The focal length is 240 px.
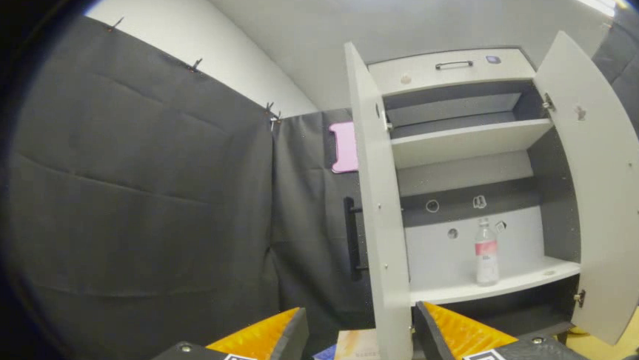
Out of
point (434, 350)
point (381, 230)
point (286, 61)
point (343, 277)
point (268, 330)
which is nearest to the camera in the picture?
point (434, 350)

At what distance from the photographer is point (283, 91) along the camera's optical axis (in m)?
2.53

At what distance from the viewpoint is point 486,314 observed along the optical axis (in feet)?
1.70

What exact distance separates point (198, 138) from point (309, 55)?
7.092ft

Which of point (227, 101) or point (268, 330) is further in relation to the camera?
point (227, 101)

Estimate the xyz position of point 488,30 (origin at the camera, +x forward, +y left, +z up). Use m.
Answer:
(1.534, -1.684, 1.866)

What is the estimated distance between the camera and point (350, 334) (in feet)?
2.36

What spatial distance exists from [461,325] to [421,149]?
2.077ft

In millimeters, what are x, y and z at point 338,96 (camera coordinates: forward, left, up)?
(3294, -241, 1397)

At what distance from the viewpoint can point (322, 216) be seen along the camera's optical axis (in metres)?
1.08

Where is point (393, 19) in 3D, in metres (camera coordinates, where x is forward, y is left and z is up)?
(1.767, -0.652, 1.839)

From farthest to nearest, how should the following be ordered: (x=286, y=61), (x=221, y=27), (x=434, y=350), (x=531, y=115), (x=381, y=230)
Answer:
(x=286, y=61) > (x=221, y=27) > (x=531, y=115) > (x=381, y=230) > (x=434, y=350)

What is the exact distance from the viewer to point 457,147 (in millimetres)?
632

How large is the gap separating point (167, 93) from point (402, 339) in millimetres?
1211

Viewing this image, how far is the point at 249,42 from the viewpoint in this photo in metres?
2.04

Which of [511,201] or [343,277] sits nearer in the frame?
[511,201]

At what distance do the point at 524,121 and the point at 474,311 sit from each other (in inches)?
27.71

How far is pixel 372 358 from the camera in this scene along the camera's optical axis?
51.5 centimetres

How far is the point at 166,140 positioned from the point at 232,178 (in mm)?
378

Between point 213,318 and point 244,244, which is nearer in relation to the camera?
point 213,318

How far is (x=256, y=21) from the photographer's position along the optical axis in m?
1.90

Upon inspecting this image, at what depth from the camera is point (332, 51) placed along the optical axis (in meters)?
2.38

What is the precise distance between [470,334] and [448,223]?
0.75 m
